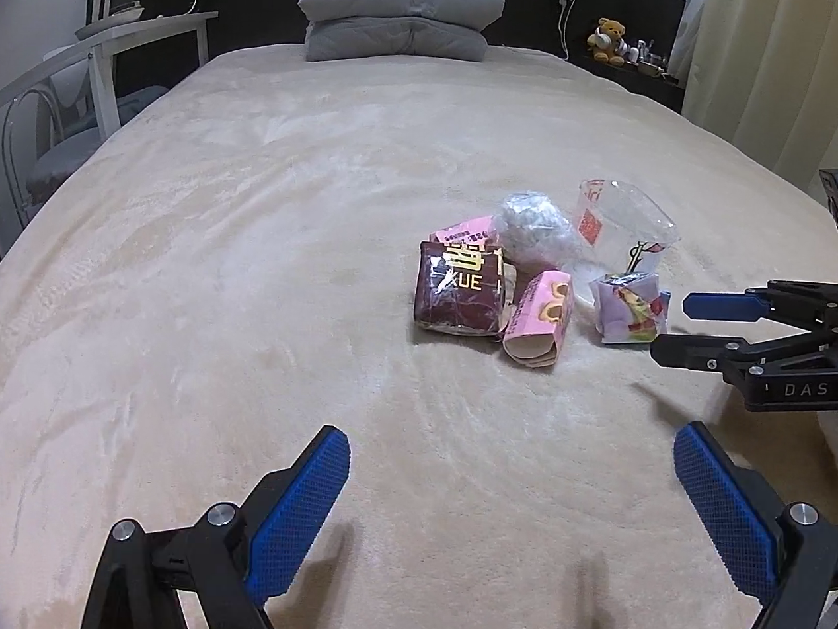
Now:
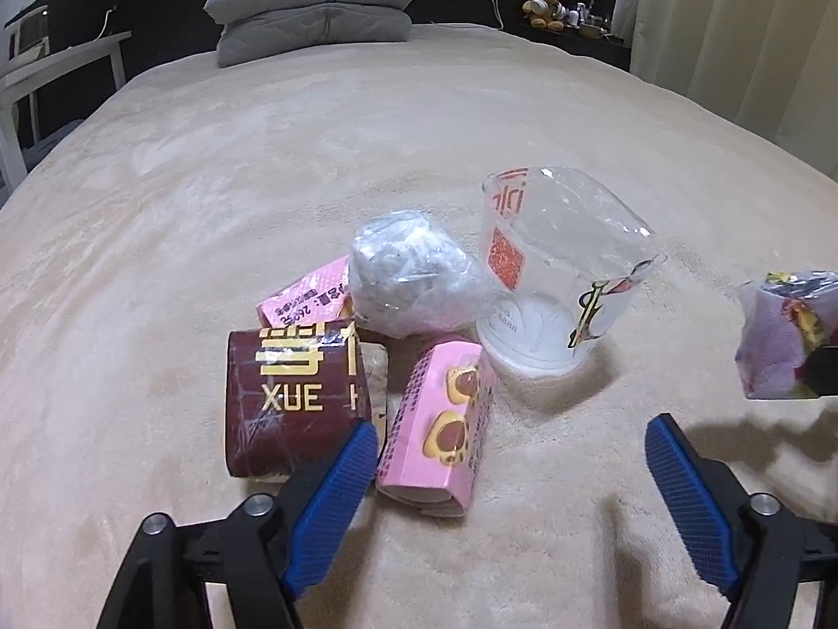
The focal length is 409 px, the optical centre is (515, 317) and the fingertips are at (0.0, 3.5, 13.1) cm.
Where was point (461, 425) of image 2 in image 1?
[560, 308]
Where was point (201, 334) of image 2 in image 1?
[370, 252]
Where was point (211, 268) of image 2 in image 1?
[369, 214]
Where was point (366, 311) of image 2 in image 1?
[505, 246]
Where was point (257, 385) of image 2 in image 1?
[443, 270]
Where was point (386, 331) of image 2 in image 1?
[516, 259]
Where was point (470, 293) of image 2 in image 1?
[569, 242]
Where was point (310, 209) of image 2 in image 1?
[441, 188]
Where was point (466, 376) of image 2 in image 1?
[562, 286]
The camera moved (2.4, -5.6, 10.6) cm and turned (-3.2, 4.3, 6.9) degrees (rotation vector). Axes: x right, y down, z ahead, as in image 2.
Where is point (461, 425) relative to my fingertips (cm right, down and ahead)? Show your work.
Same point in image 1: (560, 308)
Lens distortion: small
Corrected for the turn = (560, 308) rotated by (3.2, -4.3, -6.9) degrees = (527, 282)
Disparity in y = 282 - 425 = -143 px
Pixels from centre = 282 - 317 = -35 px
Depth = (focal length × move down - pixels from centre × move ahead) / disparity = (409 × (-5.6) - (-35) × 10.6) / (-143) = (-2290.4 - (-371)) / (-143) = -1919.4 / (-143) = 13.4 cm
Right of the camera = (x - centre x) × depth / focal length = (461 - 515) × 13.4 / 409 = -1.8 cm
Down from the camera = (y - centre y) × depth / focal length = (425 - 317) × 13.4 / 409 = 3.5 cm
From the fingertips = (right, down, depth) - fingertips = (-1.8, 3.5, 13.4) - (0.0, 3.5, 13.1) = (-1.8, 0.0, 0.3) cm
Is that point where the fingertips would close? yes
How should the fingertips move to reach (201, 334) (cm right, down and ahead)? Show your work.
Same point in image 1: (370, 252)
Lens distortion: too large to triangulate
Estimated depth ≈ 15.3 cm
Right of the camera ≈ -15.1 cm
Down from the camera ≈ 0.8 cm
From the fingertips = (right, down, depth) - fingertips = (-15.1, 0.8, 15.3) - (0.0, 3.5, 13.1) = (-15.1, -2.7, 2.2) cm
Is that point where the fingertips would close? no
